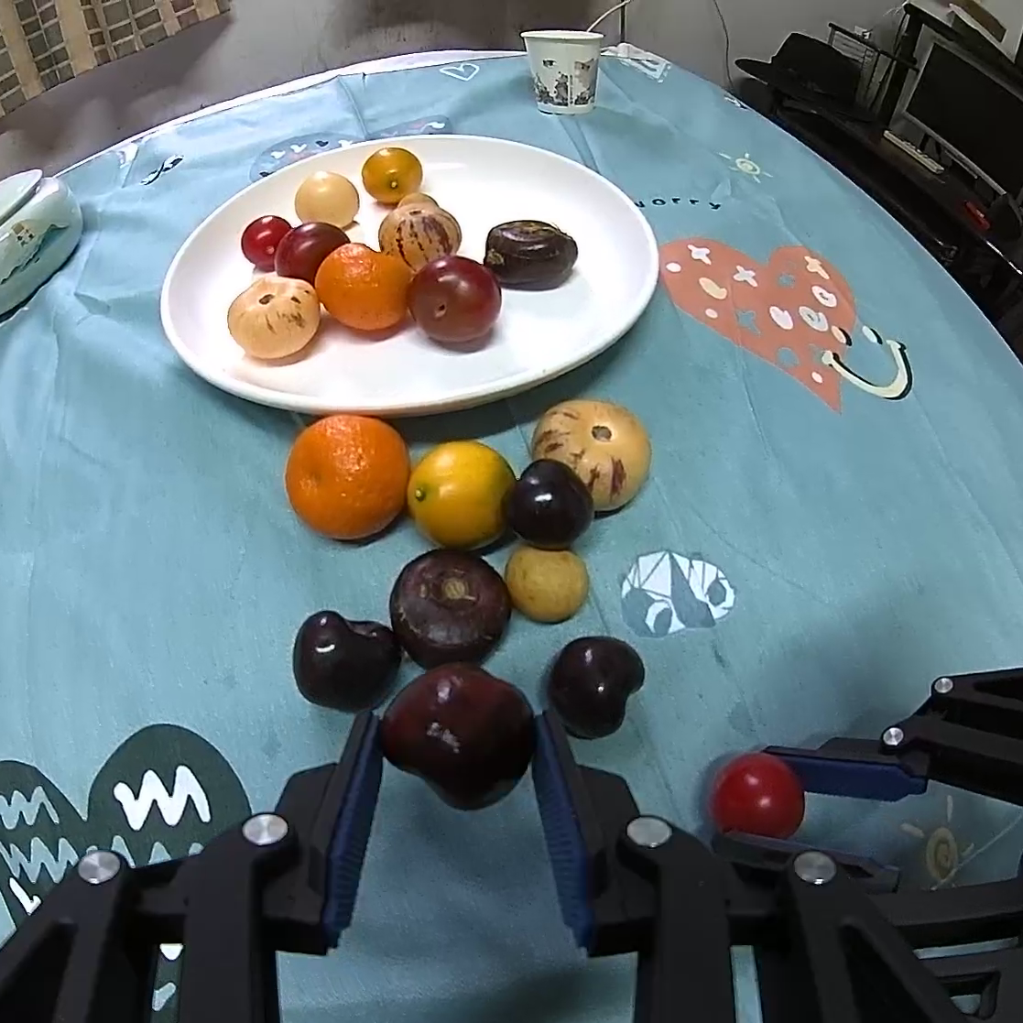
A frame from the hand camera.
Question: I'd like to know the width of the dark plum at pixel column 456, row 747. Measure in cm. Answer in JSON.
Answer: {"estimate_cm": 3.1}

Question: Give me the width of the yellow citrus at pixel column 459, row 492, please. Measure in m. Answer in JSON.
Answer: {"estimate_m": 0.033}

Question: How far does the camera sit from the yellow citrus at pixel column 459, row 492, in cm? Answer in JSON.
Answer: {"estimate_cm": 18.2}

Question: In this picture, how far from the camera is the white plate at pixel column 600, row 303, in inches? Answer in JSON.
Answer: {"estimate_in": 9.6}

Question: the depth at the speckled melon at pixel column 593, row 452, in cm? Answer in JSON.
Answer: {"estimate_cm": 19.0}

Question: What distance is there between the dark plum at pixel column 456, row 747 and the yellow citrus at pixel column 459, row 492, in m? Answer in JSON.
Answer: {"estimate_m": 0.097}

